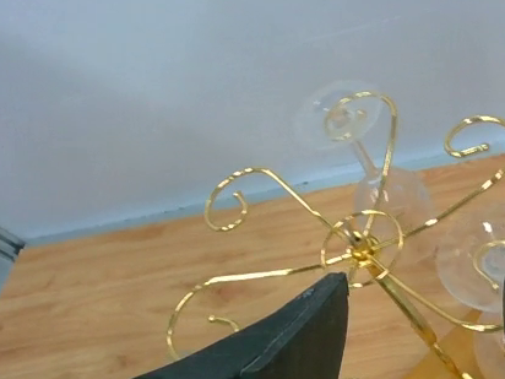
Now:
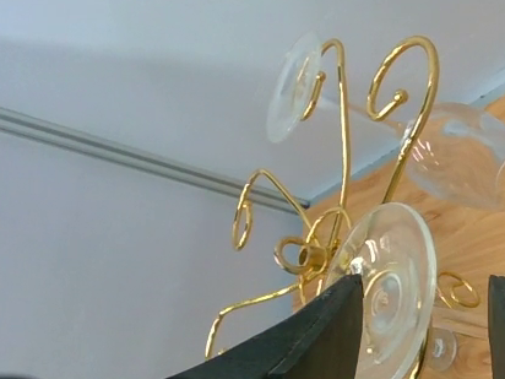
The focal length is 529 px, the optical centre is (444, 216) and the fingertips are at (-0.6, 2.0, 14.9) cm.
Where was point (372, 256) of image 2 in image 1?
[487, 237]
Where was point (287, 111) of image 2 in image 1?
[320, 131]
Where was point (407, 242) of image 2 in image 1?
out of view
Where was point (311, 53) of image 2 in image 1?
[352, 95]
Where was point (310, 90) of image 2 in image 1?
[353, 122]
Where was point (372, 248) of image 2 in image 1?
[489, 229]
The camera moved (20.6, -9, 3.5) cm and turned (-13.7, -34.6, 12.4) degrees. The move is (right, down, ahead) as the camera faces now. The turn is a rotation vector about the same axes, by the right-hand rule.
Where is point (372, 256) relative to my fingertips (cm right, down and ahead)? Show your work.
In image 1: (487, 237)
Lens distortion: small
Corrected for the turn = (487, 237) rotated by (13.7, 34.6, -12.4) degrees = (870, 36)
Disparity in x = 870 − 372 = 498 px
Pixels from centre = 870 − 444 = 426 px
Depth = (focal length × move right − pixels from centre × move ahead) ÷ disparity = (529 × 20.6 − 426 × 3.5) ÷ 498 = (10897.4 − 1491) ÷ 498 = 9406.4 ÷ 498 = 18.9 cm
Right of the camera = (x − centre x) × depth ÷ focal length = (372 − 444) × 18.9 ÷ 529 = -2.6 cm
Down from the camera = (y − centre y) × depth ÷ focal length = (256 − 216) × 18.9 ÷ 529 = 1.4 cm
From the fingertips = (right, down, depth) − fingertips = (-2.6, 1.4, 18.9) − (-0.6, 2.0, 14.9) = (-2.0, -0.6, 4.0) cm
Between the fingers? no
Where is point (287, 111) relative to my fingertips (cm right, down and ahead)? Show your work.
In image 1: (320, 131)
Lens distortion: small
Corrected for the turn = (320, 131) rotated by (13.7, 34.6, -12.4) degrees = (620, -20)
Disparity in x = 620 − 287 = 333 px
Pixels from centre = 620 − 444 = 176 px
Depth = (focal length × move right − pixels from centre × move ahead) ÷ disparity = (529 × 20.6 − 176 × 3.5) ÷ 333 = (10897.4 − 616) ÷ 333 = 10281.4 ÷ 333 = 30.9 cm
Right of the camera = (x − centre x) × depth ÷ focal length = (287 − 444) × 30.9 ÷ 529 = -9.2 cm
Down from the camera = (y − centre y) × depth ÷ focal length = (111 − 216) × 30.9 ÷ 529 = -6.1 cm
From the fingertips = (right, down, depth) − fingertips = (-9.2, -6.1, 30.9) − (-0.6, 2.0, 14.9) = (-8.6, -8.1, 16.0) cm
Between the fingers? no
